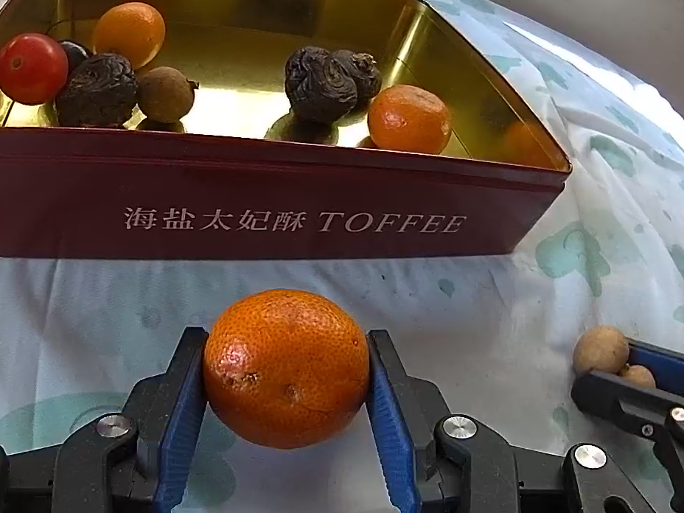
Input: Does the tomato at (32, 68) have to move farther from or closer to the camera to get to the orange mandarin?
Output: closer
Input: From the camera's view, to reach the red TOFFEE tin at (253, 214), which way must the tomato at (32, 68) travel horizontally?
Output: right
Input: left or right: which way does the tomato at (32, 68) go to reach the orange mandarin?
Output: right
Input: With an aperture of 1.8 centimetres, is the gripper wide enough for the orange mandarin? (Y/N)
Output: N.
